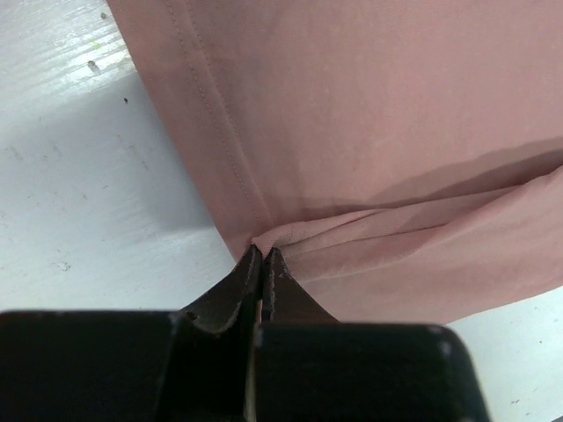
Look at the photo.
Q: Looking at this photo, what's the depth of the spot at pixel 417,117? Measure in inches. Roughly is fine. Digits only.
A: 6
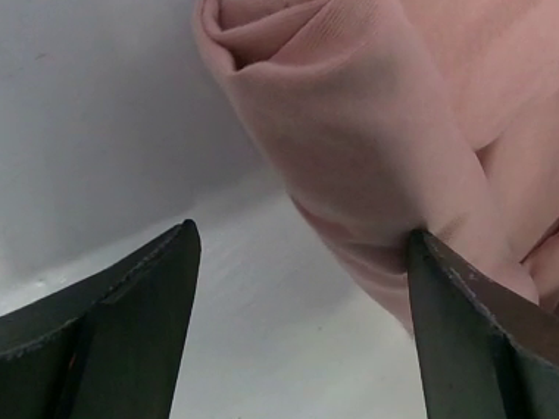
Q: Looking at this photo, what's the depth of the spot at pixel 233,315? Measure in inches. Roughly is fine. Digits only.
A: 7
